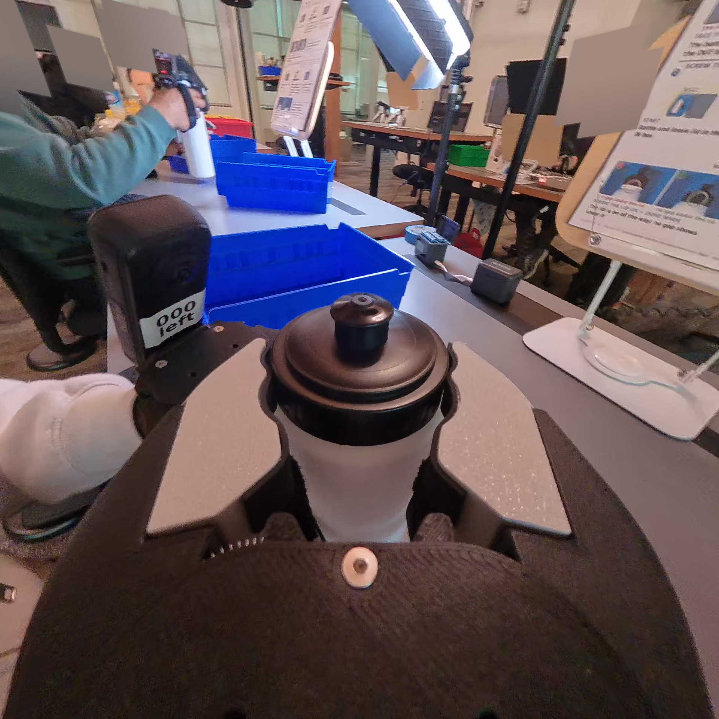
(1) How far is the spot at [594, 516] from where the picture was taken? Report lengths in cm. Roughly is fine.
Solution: 6
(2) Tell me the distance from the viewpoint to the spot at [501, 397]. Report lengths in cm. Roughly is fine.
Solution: 9
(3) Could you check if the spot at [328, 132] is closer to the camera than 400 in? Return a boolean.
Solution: True
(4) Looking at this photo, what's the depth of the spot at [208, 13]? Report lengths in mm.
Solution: 4761
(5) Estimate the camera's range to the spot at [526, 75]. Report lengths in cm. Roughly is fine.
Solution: 143
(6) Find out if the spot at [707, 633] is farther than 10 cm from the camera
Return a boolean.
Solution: True
